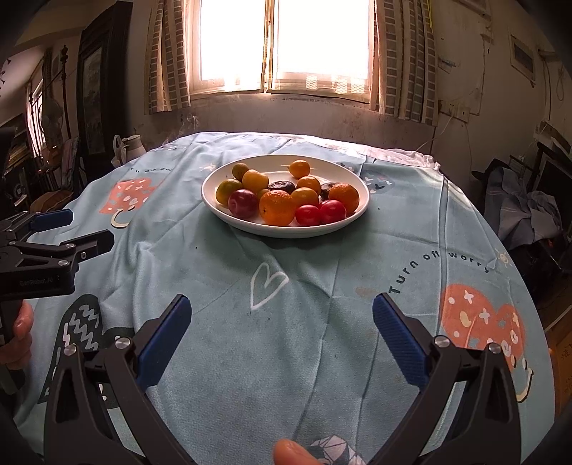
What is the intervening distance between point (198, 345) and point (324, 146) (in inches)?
22.66

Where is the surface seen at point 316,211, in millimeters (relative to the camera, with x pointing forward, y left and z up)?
(262, -41, 27)

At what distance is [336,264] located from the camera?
0.23 m

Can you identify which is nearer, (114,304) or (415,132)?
(114,304)

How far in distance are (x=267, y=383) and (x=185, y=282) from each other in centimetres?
13.2

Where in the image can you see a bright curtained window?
(282,46)

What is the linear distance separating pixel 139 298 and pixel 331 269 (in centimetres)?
19.6

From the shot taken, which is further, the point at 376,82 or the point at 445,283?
the point at 376,82

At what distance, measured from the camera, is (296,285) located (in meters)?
0.20

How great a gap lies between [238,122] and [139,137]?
21.86 inches

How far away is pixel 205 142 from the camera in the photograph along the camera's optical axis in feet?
2.04

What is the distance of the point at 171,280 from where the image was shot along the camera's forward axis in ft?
0.68

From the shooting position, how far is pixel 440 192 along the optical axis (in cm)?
34.7

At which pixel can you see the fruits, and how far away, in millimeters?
(286, 195), 256 millimeters

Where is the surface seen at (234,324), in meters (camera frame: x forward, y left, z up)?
(0.175, 0.042, -0.079)

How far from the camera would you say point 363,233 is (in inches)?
10.58

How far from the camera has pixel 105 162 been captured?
1.18 m

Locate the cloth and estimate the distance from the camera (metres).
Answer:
(307, 307), 0.186 metres

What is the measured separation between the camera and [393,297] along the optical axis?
7.39 inches

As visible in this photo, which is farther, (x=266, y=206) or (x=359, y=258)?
(x=266, y=206)
